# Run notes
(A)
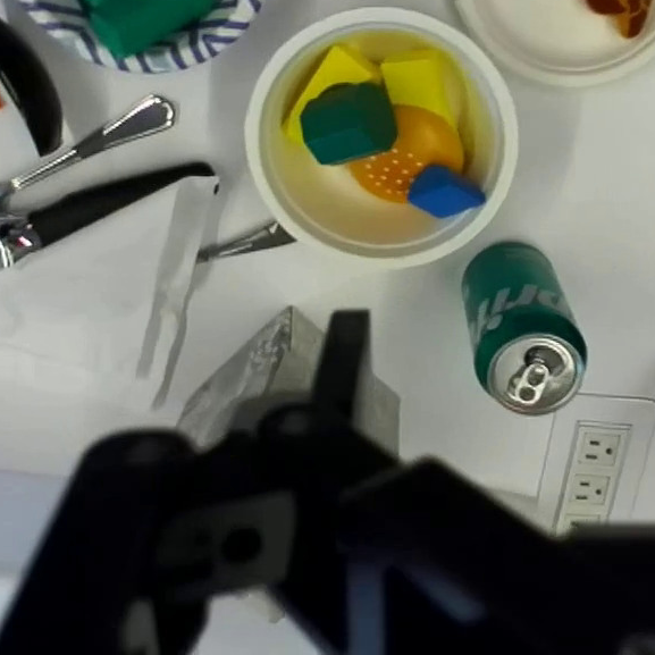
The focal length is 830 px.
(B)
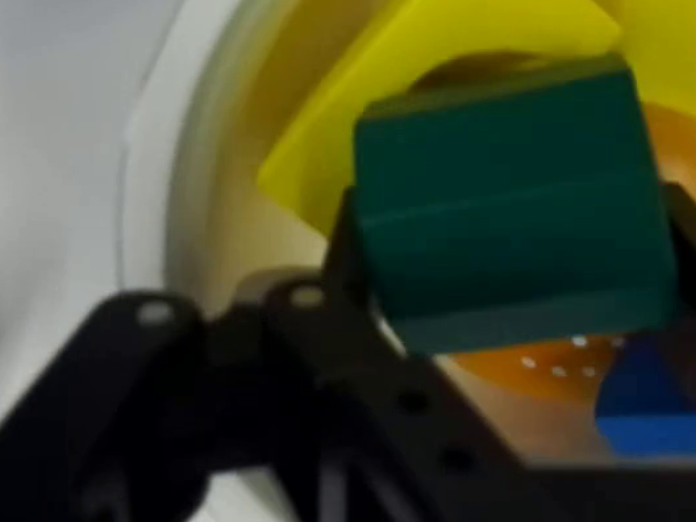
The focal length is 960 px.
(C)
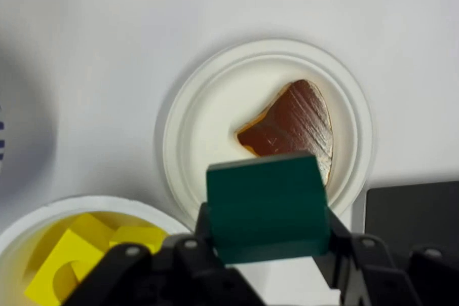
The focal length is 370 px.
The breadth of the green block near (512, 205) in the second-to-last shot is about 0.044 metres.
